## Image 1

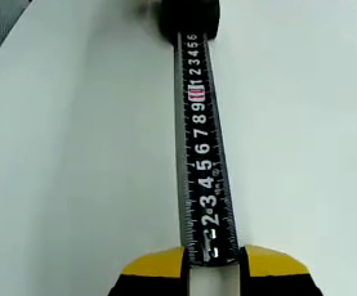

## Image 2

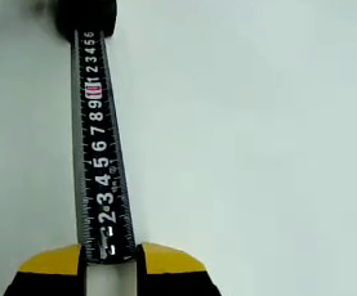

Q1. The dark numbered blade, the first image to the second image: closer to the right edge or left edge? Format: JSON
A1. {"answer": "left edge"}

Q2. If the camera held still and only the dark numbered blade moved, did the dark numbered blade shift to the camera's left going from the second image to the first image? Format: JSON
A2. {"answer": "no"}

